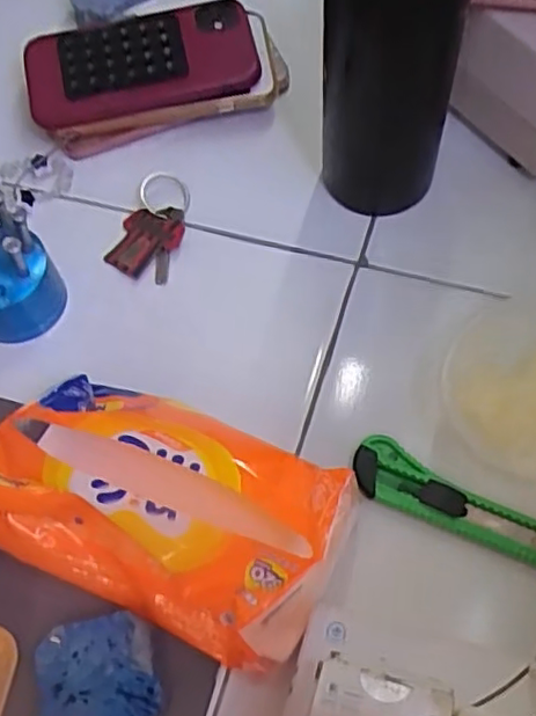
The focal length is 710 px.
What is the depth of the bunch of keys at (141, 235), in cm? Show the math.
Edge pixels: (180, 179), (131, 279)
Real span ≈ 7.0 cm
Span in pixels = √((180 − 131)² + (279 − 179)²) = 111 px
Depth = focal length × real span / span in pixels = 710 × 7.0 / 111 = 44.8 cm
